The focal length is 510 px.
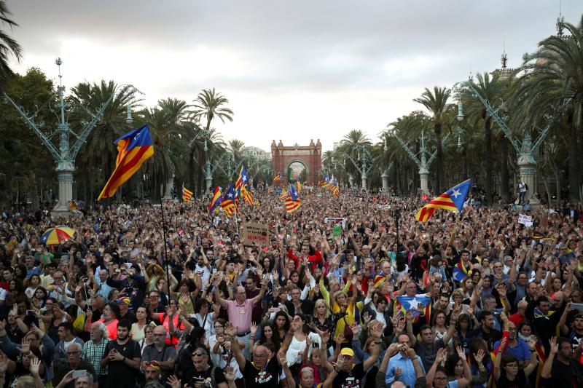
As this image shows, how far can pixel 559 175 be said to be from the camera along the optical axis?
48281 mm

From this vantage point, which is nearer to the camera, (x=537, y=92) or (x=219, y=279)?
(x=219, y=279)

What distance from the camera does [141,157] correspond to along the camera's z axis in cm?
898

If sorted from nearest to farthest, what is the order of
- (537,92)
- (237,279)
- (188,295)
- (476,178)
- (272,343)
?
(272,343), (188,295), (237,279), (537,92), (476,178)

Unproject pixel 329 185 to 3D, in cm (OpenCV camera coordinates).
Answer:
(495, -115, 6756)

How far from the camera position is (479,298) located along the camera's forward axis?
7008mm

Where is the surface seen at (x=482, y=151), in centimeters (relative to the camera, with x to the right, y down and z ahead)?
(1659, -373, 4441)

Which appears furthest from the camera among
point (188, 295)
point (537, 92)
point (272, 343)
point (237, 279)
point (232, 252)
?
point (537, 92)

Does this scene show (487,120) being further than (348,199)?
No

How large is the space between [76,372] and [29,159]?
117 feet

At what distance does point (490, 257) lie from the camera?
10.8 m

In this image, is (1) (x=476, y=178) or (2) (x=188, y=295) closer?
(2) (x=188, y=295)

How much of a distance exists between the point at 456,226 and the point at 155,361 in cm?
1221

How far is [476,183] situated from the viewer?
57.6 m

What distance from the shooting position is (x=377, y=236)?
13.4 metres

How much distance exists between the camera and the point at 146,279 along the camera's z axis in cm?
868

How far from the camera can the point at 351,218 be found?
69.5 ft

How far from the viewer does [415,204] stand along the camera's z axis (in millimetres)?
33844

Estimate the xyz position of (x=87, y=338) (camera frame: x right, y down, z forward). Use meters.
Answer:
(-2.63, 1.87, 6.61)

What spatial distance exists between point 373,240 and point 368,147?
61798mm

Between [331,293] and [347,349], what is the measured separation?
1947 mm

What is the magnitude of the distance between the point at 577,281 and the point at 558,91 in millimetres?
16960

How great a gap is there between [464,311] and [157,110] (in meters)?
36.3
